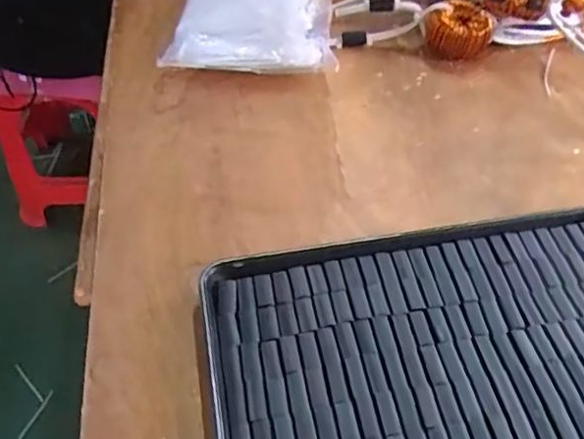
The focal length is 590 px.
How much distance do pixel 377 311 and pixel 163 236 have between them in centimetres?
21.1

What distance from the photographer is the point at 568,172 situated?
61.5cm

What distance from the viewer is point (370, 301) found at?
485 mm

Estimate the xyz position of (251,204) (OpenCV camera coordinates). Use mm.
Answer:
(-39, -14, 584)

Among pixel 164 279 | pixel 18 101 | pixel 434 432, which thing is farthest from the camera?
pixel 18 101

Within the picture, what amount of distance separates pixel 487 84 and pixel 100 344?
20.71 inches

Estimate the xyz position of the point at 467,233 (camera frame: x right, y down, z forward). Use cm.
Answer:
(15.9, 1.2, 53.2)

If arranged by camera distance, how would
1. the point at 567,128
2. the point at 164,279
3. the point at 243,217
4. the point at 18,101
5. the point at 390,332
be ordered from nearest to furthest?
1. the point at 390,332
2. the point at 164,279
3. the point at 243,217
4. the point at 567,128
5. the point at 18,101

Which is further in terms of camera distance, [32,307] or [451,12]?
[32,307]

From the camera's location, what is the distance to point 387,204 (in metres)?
0.580

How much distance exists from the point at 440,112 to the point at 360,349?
0.340 metres

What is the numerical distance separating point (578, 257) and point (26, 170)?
127.8cm

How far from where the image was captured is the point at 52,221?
162.0cm

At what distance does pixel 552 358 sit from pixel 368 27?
0.488 meters

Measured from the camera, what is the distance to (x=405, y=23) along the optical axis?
0.763m

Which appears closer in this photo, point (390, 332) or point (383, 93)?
point (390, 332)

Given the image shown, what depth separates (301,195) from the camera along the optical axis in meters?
0.585

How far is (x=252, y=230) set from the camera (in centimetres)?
56.5

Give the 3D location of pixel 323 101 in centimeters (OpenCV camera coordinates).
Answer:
(3.7, -13.9, 70.2)

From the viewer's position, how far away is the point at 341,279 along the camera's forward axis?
501 mm

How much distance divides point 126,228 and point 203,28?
1.064 feet

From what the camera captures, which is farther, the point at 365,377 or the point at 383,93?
the point at 383,93

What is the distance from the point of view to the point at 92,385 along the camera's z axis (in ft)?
1.504
